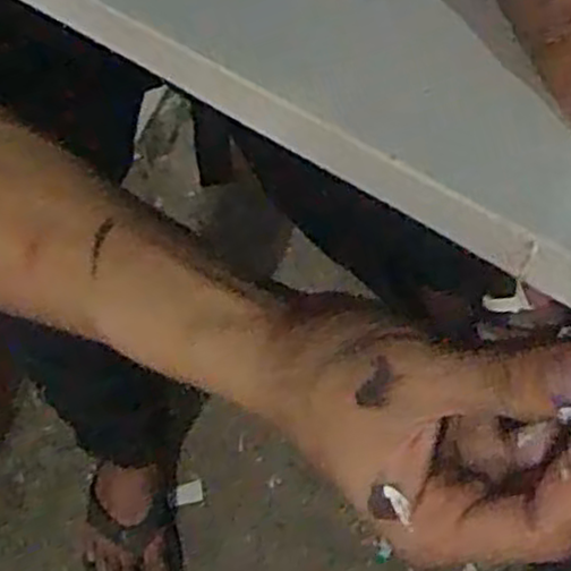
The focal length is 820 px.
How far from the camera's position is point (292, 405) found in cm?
24.5

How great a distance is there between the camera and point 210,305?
283 mm

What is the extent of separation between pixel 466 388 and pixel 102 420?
2.823ft

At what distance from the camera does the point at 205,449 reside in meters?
1.03

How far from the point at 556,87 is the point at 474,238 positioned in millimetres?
45

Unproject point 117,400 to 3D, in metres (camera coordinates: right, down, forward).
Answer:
(-0.209, 0.146, 1.045)

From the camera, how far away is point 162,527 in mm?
974

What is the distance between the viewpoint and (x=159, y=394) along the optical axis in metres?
1.05

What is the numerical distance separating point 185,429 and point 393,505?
837 mm

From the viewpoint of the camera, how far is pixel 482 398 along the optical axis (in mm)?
217

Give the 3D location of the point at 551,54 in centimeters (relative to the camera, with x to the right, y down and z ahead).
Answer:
(7.0, -6.0, 21.9)

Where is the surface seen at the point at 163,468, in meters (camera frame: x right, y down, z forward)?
(-0.149, 0.226, 1.014)

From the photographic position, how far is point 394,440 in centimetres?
23.6

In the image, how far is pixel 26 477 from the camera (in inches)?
41.54

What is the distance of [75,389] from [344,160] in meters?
0.84

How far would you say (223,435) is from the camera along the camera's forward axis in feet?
3.43

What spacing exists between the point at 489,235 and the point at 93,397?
88.6cm

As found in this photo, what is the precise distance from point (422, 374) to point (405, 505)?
41 millimetres
